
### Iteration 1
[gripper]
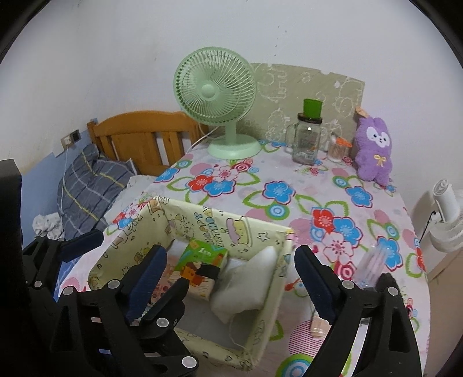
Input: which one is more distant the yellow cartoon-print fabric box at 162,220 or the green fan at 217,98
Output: the green fan
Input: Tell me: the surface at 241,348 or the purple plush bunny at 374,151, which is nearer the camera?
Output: the surface at 241,348
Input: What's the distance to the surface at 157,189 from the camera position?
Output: 43.1 centimeters

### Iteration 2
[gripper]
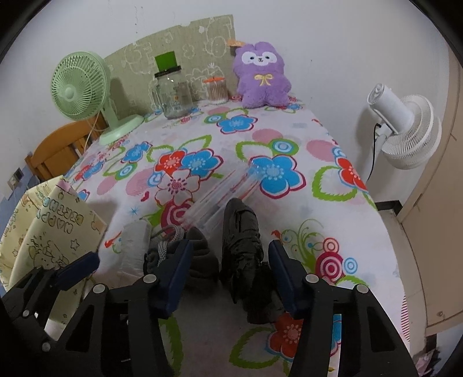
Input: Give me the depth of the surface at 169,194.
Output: 22.8 centimeters
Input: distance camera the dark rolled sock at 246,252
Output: 10.9 centimeters
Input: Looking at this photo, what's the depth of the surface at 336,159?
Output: 23.0 centimeters
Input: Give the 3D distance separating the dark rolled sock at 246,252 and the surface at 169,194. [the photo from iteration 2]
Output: 15.5 centimeters
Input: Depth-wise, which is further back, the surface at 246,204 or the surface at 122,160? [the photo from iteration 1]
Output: the surface at 122,160
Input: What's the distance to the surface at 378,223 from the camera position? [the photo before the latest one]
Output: 29.5 centimeters
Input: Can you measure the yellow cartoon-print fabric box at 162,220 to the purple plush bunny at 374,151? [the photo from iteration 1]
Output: 56.4 centimeters
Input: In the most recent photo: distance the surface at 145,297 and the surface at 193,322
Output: 8.2 centimeters
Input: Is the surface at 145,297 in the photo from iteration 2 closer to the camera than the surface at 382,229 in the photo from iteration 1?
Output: yes
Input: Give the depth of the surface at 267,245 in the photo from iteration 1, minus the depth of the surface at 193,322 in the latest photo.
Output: 9.0 centimeters
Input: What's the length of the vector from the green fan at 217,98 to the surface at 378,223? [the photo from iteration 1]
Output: 47.3 centimeters
